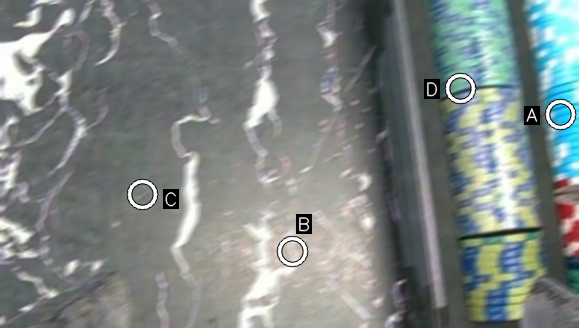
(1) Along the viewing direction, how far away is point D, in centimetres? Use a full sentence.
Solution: The photo places point D at a depth of 32.1 cm.
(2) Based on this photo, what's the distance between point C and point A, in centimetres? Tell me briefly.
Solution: Straight-line distance, point C to point A: 20.9 cm.
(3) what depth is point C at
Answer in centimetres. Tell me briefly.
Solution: The scene depth at point C is 35.4 cm.
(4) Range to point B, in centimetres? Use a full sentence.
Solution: The distance from the camera to point B is 35.6 cm.
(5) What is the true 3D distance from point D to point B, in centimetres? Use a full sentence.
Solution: The distance separating point D and point B is roughly 11.7 cm.
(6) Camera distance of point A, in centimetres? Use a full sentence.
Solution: Seen from the camera, point A lies at a depth of 32.5 cm.
